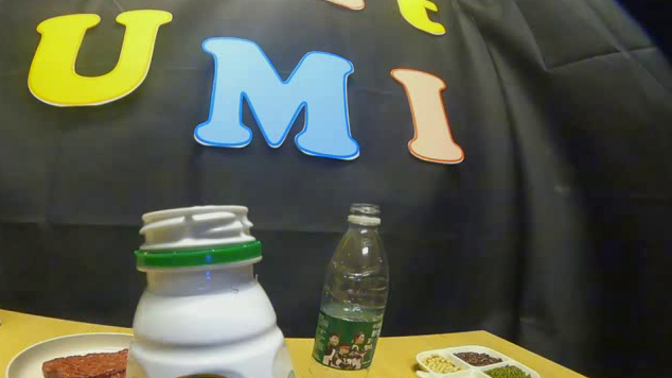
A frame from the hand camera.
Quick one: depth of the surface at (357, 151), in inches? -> 30 in
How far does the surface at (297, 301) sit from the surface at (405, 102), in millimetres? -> 589 mm
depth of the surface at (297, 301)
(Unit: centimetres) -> 64 cm
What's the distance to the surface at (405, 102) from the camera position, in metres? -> 0.84 m
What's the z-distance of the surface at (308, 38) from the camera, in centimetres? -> 78 cm
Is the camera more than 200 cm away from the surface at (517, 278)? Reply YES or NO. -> NO
